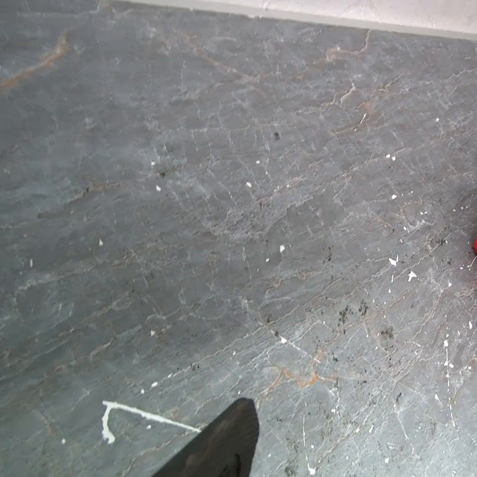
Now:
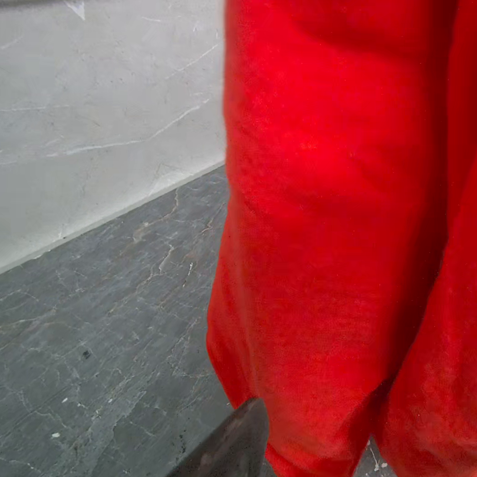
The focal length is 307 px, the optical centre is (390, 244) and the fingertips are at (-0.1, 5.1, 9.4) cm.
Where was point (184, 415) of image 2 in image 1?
[334, 234]
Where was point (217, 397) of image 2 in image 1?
[359, 239]
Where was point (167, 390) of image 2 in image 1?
[327, 207]
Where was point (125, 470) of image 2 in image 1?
[290, 244]
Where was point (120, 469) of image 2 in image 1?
[286, 241]
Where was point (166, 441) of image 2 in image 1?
[319, 244]
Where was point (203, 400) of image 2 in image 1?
[349, 233]
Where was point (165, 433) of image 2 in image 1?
[319, 238]
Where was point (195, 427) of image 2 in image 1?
[339, 249]
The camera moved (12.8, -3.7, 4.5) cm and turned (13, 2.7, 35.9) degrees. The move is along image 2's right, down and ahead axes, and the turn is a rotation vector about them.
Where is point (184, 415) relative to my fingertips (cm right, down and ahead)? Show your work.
Same point in image 1: (334, 234)
Lens distortion: small
With the camera's turn undone = (334, 234) rotated by (-13, -2.7, -35.9) degrees = (345, 341)
Shift in x = 345 - 184 = 161 px
Pixels from centre = 345 - 390 = -45 px
Depth = (focal length * move right - pixels from centre * move ahead) / shift = (307 * 12.8 - (-45) * 4.5) / 161 = (3929.6 - (-202.5)) / 161 = 4132.1 / 161 = 25.7 cm
Right of the camera: about -17.3 cm
Down from the camera: about 13.4 cm
From the fingertips = (right, down, depth) - fingertips = (-17.3, 13.4, 25.7) - (-0.1, 5.1, 9.4) = (-17.2, 8.3, 16.3) cm
Between the fingers? no
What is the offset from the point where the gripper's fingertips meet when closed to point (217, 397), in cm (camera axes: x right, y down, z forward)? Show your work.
Same point in image 1: (359, 239)
Lens distortion: small
With the camera's turn undone = (359, 239) rotated by (-13, -2.7, -35.9) degrees = (369, 330)
Shift in x = 369 - 217 = 152 px
Pixels from centre = 369 - 390 = -21 px
Depth = (focal length * move right - pixels from centre * move ahead) / shift = (307 * 12.8 - (-21) * 4.5) / 152 = (3929.6 - (-94.5)) / 152 = 4024.1 / 152 = 26.5 cm
Right of the camera: about -15.0 cm
Down from the camera: about 12.3 cm
From the fingertips = (right, down, depth) - fingertips = (-15.0, 12.3, 26.5) - (-0.1, 5.1, 9.4) = (-14.9, 7.2, 17.1) cm
Between the fingers? no
